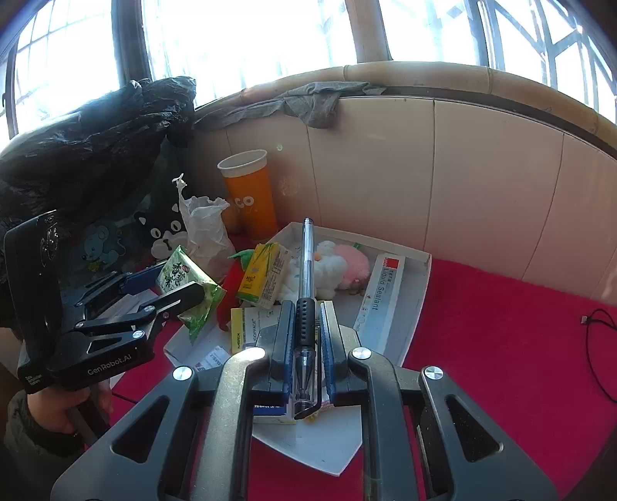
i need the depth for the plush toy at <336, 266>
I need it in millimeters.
about 277 millimeters
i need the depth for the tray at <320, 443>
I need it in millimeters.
about 181 millimeters
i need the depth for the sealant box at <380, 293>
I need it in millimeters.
about 287 millimeters
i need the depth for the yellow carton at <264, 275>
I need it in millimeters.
about 256 millimeters
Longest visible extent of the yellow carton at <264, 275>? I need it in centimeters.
about 7.4 centimeters
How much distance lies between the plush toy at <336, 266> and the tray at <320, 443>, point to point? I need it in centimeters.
about 20.1 centimeters
